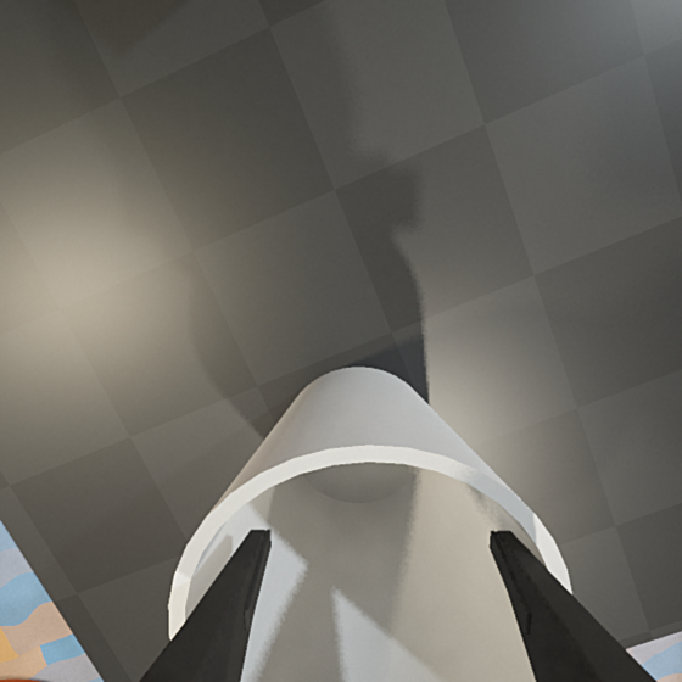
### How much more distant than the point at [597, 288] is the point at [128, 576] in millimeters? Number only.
26

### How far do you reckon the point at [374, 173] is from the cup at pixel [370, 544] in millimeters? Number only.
118

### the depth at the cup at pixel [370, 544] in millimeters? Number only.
158

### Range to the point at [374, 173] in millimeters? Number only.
155

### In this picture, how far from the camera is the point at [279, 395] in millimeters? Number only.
172

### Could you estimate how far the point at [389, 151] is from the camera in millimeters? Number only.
154

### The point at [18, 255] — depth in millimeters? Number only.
162

